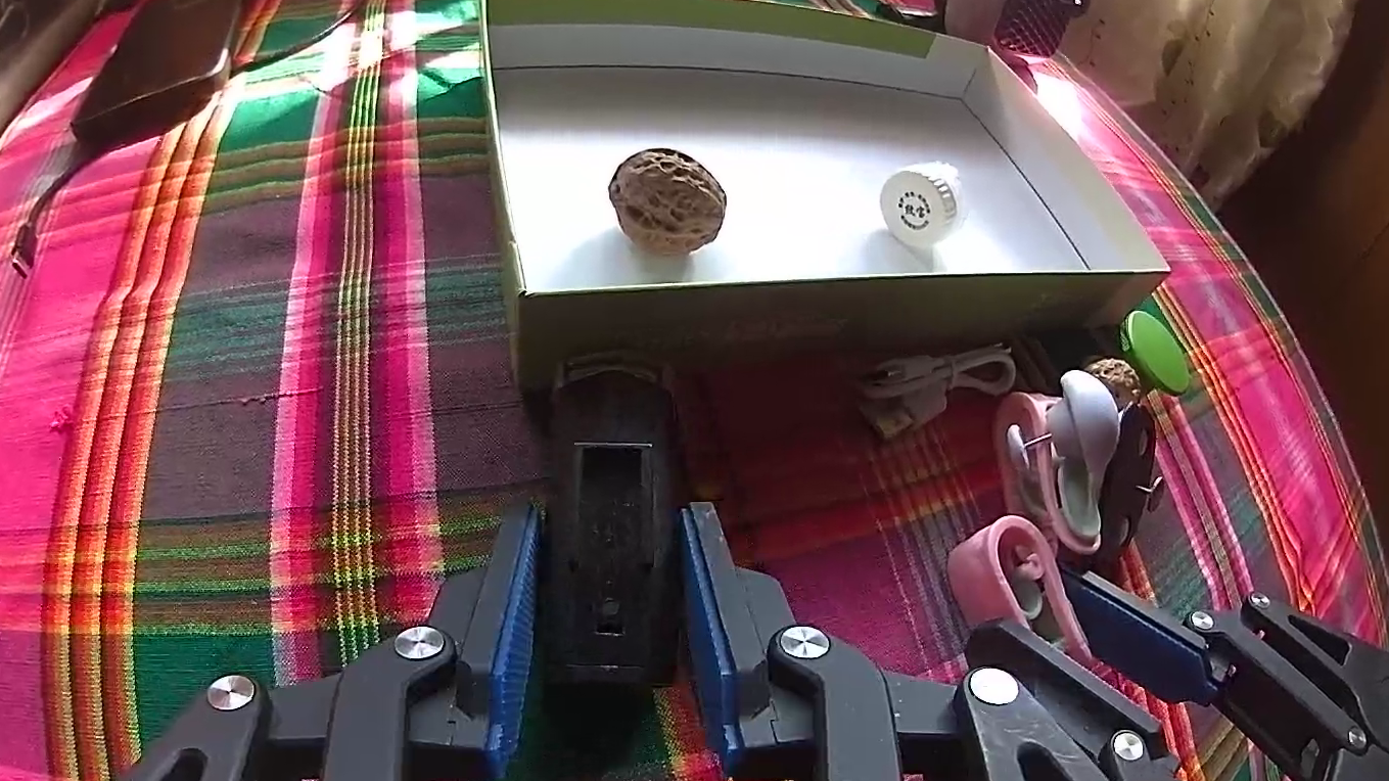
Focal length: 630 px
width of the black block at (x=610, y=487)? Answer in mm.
24

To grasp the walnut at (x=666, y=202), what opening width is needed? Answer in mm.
28

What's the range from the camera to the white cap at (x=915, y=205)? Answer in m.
0.183

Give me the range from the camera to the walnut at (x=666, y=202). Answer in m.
0.156

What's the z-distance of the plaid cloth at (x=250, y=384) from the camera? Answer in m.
0.140

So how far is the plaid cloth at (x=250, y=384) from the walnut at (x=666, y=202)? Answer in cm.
11.5

